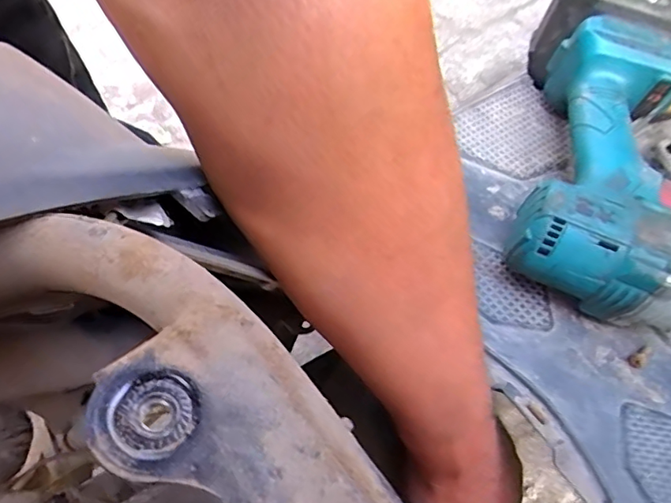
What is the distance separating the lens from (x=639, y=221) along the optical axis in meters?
0.29

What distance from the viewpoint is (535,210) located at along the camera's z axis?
30.0 centimetres

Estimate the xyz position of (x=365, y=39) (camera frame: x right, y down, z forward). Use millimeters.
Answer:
(8, -54, 142)

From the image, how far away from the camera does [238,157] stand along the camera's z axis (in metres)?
0.17

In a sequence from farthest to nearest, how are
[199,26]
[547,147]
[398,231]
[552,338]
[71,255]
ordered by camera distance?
1. [547,147]
2. [552,338]
3. [398,231]
4. [199,26]
5. [71,255]

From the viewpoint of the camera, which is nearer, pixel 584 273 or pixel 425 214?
pixel 425 214

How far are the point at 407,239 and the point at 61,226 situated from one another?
0.357 feet

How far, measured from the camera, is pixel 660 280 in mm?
279

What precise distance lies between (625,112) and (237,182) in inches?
11.73

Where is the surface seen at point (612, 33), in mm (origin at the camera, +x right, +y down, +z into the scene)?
(182, -143, 368)

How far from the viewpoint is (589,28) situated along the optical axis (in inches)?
14.58

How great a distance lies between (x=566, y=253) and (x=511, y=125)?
0.490 ft

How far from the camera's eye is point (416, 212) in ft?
0.59

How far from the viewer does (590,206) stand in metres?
0.29

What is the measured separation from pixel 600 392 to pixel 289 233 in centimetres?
22.8

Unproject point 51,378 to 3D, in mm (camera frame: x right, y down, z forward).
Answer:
(-135, 61, 242)

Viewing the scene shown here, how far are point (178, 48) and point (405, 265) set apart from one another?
0.327 ft

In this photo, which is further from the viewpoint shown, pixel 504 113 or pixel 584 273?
pixel 504 113

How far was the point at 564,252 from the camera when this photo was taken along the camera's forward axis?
0.953 feet

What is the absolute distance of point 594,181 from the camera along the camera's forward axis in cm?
31.9

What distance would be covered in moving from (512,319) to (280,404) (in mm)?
253

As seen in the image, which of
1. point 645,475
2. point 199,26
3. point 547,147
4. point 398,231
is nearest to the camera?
point 199,26

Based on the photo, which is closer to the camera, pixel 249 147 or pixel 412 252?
pixel 249 147
